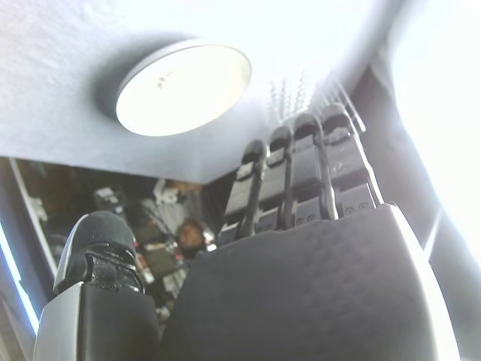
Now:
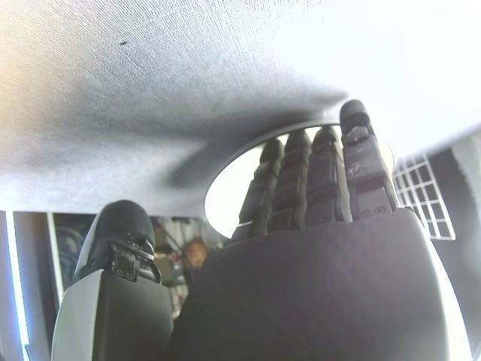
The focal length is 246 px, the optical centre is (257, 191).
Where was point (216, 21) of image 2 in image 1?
out of view
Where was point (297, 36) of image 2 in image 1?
out of view
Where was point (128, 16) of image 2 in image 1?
out of view
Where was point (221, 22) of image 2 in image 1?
out of view
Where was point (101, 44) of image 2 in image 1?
out of view
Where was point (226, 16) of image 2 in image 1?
out of view
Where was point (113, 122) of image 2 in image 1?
[16, 36]
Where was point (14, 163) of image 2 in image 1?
out of view
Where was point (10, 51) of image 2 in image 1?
out of view
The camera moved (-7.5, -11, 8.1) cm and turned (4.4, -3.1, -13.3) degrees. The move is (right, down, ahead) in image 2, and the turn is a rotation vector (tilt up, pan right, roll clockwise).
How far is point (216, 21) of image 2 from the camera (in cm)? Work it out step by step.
Match in image 1: out of view, so can't triangulate
Depth: about 8.0 cm
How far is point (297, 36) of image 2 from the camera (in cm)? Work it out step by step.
Match in image 1: out of view, so can't triangulate
Depth: about 9.7 cm
